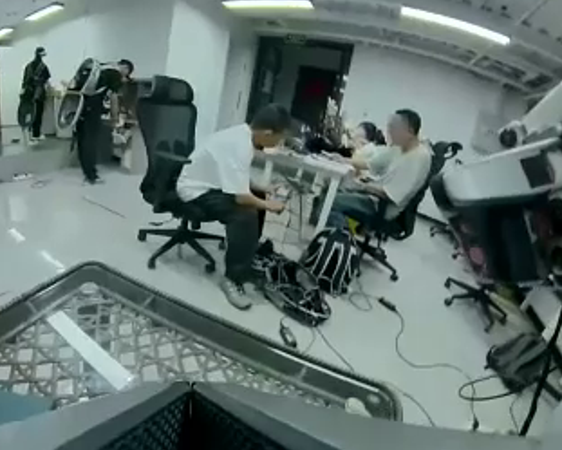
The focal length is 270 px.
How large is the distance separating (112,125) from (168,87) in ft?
7.631

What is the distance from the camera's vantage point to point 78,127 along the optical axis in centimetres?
234.9

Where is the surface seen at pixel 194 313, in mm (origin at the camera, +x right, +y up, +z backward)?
(-142, -151, -429)

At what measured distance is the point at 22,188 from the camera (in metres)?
2.021

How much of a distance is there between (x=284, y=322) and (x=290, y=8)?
4293 millimetres

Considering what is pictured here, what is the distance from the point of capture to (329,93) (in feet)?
15.861

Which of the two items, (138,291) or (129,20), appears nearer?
(138,291)

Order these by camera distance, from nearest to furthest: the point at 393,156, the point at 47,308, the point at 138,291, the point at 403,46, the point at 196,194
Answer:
the point at 47,308 < the point at 138,291 < the point at 196,194 < the point at 393,156 < the point at 403,46

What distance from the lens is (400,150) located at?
85.50 inches

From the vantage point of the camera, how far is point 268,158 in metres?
2.039

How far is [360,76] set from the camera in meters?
4.498

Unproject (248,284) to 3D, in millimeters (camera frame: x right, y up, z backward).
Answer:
(-194, -374, -1682)

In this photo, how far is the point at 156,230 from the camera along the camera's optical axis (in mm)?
1733

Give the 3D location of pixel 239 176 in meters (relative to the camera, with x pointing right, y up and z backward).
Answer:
(-0.203, 0.250, -1.371)

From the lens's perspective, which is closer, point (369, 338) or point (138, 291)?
point (138, 291)

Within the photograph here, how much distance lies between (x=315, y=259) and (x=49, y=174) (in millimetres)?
3240

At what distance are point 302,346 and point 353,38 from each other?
4.554 m

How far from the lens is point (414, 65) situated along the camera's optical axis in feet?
13.847

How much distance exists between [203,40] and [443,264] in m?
4.206

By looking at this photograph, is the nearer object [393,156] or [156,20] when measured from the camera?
[393,156]

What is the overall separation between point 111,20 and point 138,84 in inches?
47.39

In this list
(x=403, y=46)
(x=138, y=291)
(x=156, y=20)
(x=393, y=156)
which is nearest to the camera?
(x=138, y=291)

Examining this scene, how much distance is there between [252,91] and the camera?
5115mm
